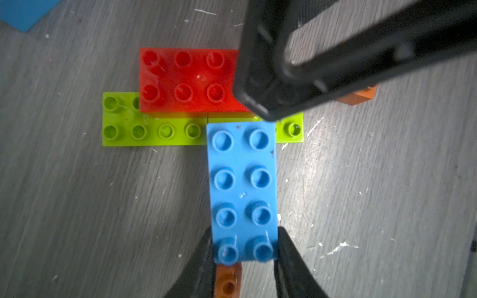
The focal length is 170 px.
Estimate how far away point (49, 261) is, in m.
0.112
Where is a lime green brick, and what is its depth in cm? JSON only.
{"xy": [130, 128], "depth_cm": 10.2}
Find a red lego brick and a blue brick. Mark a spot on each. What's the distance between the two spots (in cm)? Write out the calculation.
Red lego brick: pixel (186, 78), depth ≈ 8.7 cm
Blue brick: pixel (241, 143), depth ≈ 7.8 cm
Difference in the image plane ≈ 4.3 cm
Depth difference = 8.7 − 7.8 = 0.9 cm
Total distance = √(difference in the image plane² + depth difference²) = √(4.3² + 0.9²) = 4.4 cm
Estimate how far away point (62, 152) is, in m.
0.115
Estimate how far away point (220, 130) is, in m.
0.075
